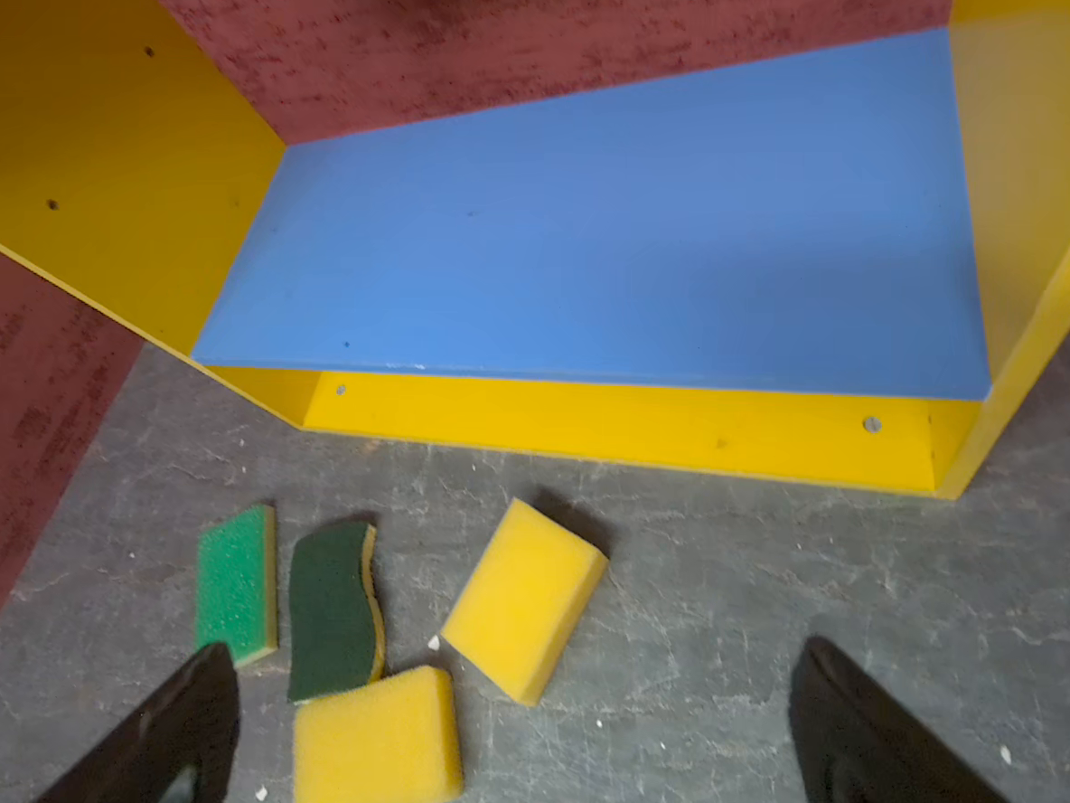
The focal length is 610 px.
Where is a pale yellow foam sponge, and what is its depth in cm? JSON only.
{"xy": [536, 576], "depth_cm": 39.8}
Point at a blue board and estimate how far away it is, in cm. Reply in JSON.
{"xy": [717, 229], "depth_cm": 32.7}
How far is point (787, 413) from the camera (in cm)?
39.9
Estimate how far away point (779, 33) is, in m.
0.517
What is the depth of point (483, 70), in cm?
64.3
